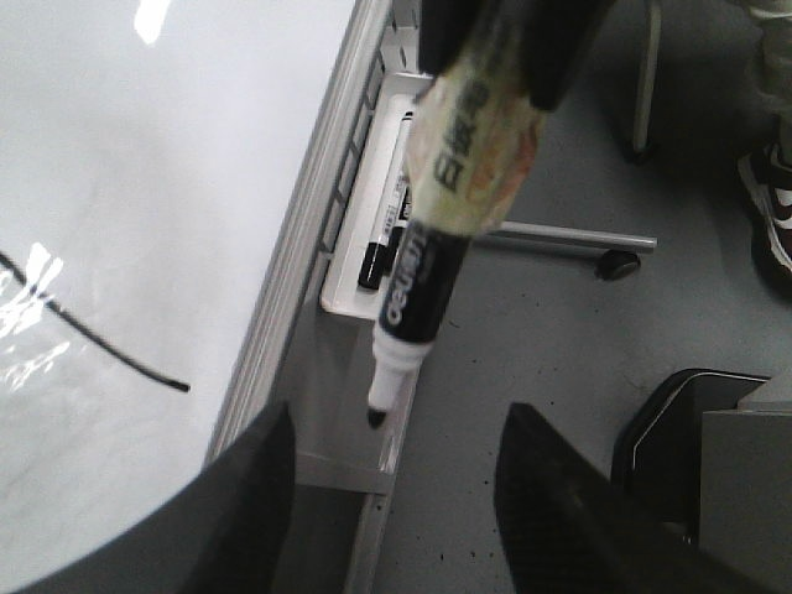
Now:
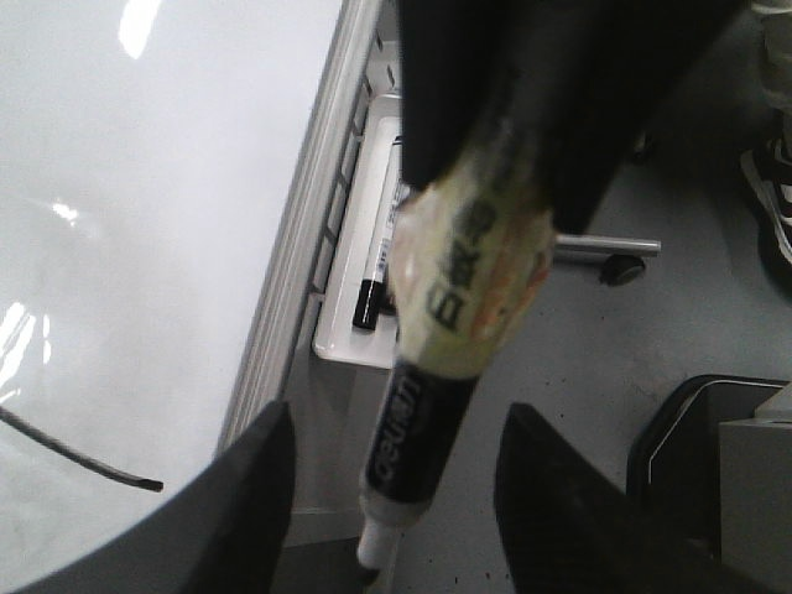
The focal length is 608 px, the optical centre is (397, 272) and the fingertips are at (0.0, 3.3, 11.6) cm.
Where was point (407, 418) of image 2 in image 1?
[415, 269]
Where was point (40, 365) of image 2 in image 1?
[89, 270]
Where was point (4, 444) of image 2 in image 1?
[56, 335]
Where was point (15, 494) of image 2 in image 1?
[64, 379]
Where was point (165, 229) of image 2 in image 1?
[198, 167]
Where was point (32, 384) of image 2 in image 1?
[82, 285]
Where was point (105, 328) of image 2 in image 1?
[145, 245]
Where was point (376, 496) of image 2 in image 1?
[387, 340]
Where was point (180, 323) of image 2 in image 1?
[208, 248]
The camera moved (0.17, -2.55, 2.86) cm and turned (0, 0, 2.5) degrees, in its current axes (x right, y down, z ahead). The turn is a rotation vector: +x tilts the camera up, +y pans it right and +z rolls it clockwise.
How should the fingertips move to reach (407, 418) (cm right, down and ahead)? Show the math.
Same point in image 1: (415, 269)
Lens distortion: small
Without the rotation = (415, 269) rotated by (0, 0, -2.5) degrees = (415, 268)
Shift in y = 268 - 418 = -150 px
Pixels from centre = 268 - 272 = -4 px
Depth = (focal length * move down - pixels from centre * move ahead) / shift = (608 * (-2.55) - (-4) * 2.86) / (-150) = (-1550.4 - (-11.44)) / (-150) = -1538.96 / (-150) = 10.3 cm
Right of the camera = (x - centre x) * depth / focal length = (407 - 397) * 10.3 / 608 = 0.2 cm
Down from the camera = (y - centre y) * depth / focal length = (418 - 272) * 10.3 / 608 = 2.5 cm
Offset = (right, down, depth) - fingertips = (0.2, 2.5, 10.3) - (0.0, 3.3, 11.6) = (0.2, -0.8, -1.3) cm
Between the fingers? maybe
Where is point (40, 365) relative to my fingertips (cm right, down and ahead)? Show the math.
Same point in image 1: (89, 270)
Lens distortion: small
Without the rotation = (89, 270) rotated by (0, 0, -2.5) degrees = (89, 283)
Shift in y = 283 - 365 = -82 px
Pixels from centre = 283 - 272 = 11 px
Depth = (focal length * move down - pixels from centre * move ahead) / shift = (608 * (-2.55) - 11 * 2.86) / (-82) = (-1550.4 - 31.46) / (-82) = -1581.86 / (-82) = 19.3 cm
Right of the camera = (x - centre x) * depth / focal length = (40 - 397) * 19.3 / 608 = -11.3 cm
Down from the camera = (y - centre y) * depth / focal length = (365 - 272) * 19.3 / 608 = 3.0 cm
Offset = (right, down, depth) - fingertips = (-11.3, 3.0, 19.3) - (0.0, 3.3, 11.6) = (-11.3, -0.3, 7.7) cm
Between the fingers? no
